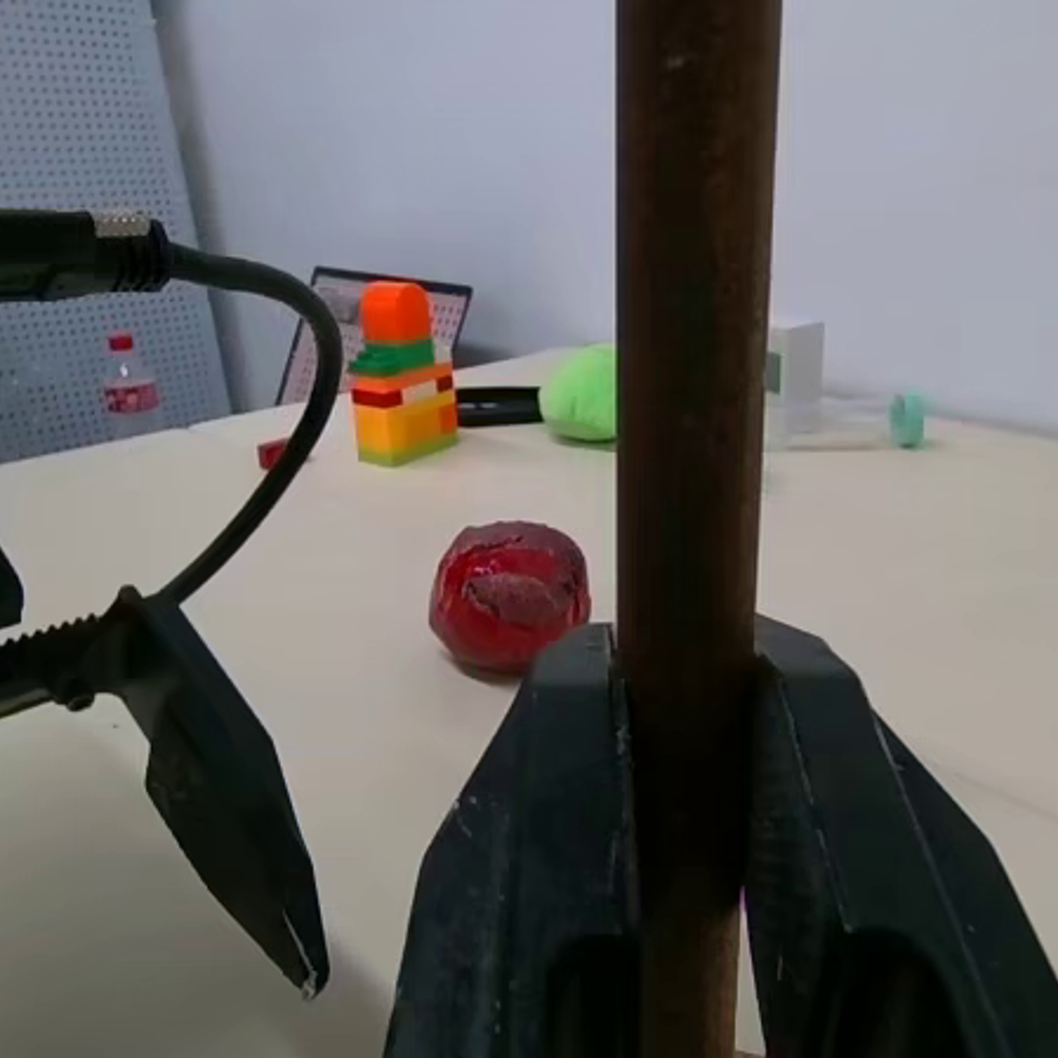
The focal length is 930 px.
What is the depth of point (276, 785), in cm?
14.0
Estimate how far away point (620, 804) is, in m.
0.066
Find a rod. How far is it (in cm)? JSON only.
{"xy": [698, 354], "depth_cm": 7.3}
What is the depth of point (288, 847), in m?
0.138
